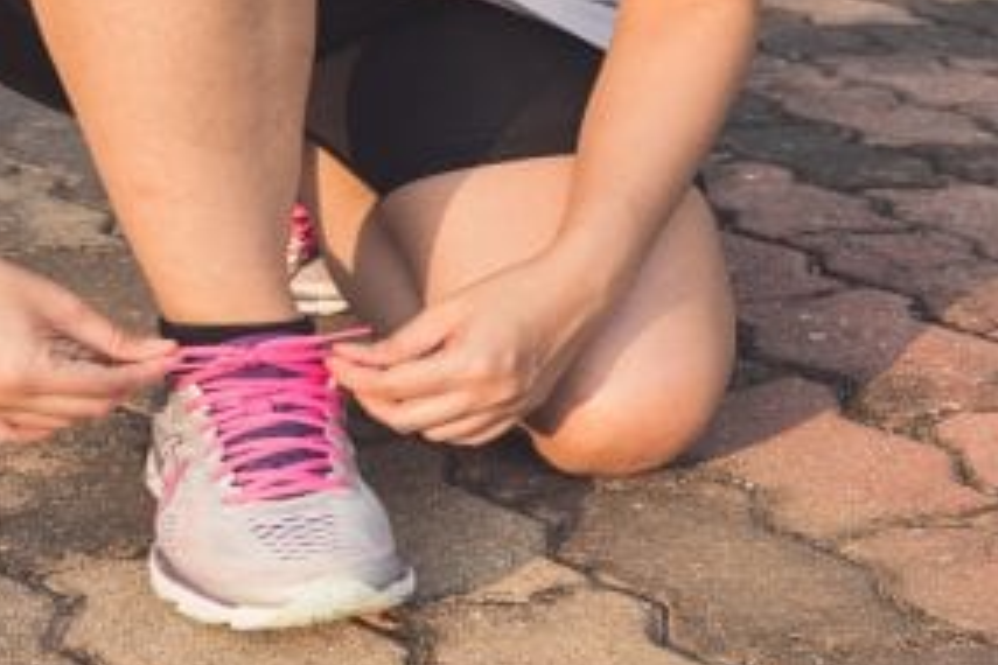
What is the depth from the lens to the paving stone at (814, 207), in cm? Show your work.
Edge pixels: (709, 173), (902, 226)
Actual size across the line of sight ≈ 22.9 cm
Apparent size = sqrt((902 - 709)^2 + (226 - 173)^2) = 200 px
Focal length ≈ 2850 px
Distance = focal length * actual size / apparent size = 2850 * 22.9 / 200 = 326.3 cm
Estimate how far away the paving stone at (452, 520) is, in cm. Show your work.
Edge pixels: (392, 436), (457, 594)
Actual size across the line of sight ≈ 13.4 cm
Apparent size = sqrt((457 - 392)^2 + (594 - 436)^2) = 171 px
Distance = focal length * actual size / apparent size = 2850 * 13.4 / 171 = 223.3 cm
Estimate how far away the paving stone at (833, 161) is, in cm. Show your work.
Edge pixels: (747, 128), (922, 186)
Actual size across the line of sight ≈ 22.8 cm
Apparent size = sqrt((922 - 747)^2 + (186 - 128)^2) = 184 px
Distance = focal length * actual size / apparent size = 2850 * 22.8 / 184 = 353.2 cm
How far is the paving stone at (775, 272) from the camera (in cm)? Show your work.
Edge pixels: (736, 295), (842, 283)
Actual size across the line of sight ≈ 11.1 cm
Apparent size = sqrt((842 - 736)^2 + (295 - 283)^2) = 107 px
Distance = focal length * actual size / apparent size = 2850 * 11.1 / 107 = 295.7 cm
